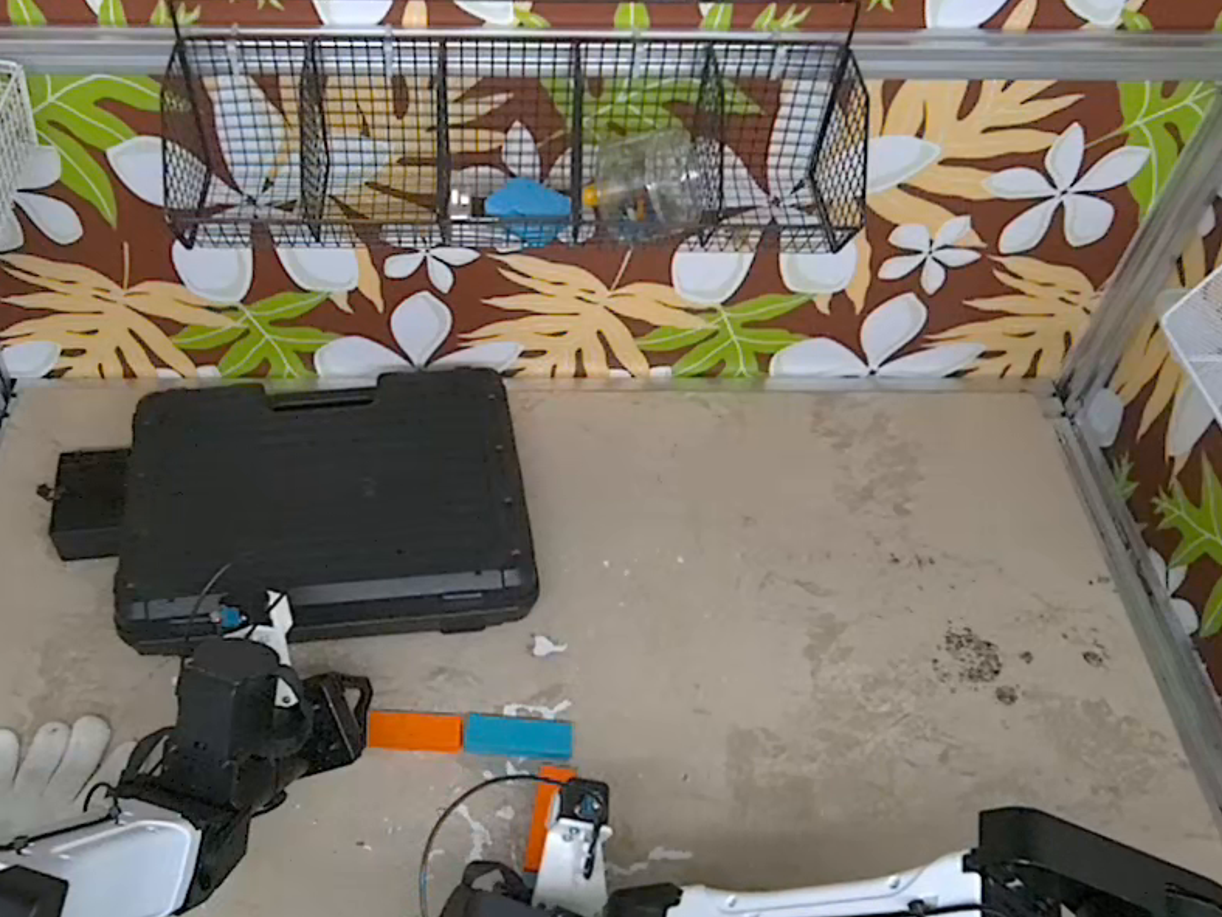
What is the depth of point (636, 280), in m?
1.171
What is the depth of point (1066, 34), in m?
0.959
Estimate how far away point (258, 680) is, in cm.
72.8
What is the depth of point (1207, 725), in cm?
103.0
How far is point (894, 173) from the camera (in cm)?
106.4
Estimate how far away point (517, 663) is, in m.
1.018
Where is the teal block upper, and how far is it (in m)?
(490, 733), 0.979 m
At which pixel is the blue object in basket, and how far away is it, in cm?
(534, 208), 97.1 cm
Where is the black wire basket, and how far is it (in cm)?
(379, 118), 98.2 cm
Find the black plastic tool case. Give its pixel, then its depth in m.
(402, 508), 1.029 m
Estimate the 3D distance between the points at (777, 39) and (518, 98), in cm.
22.0
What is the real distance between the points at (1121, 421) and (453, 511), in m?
0.739
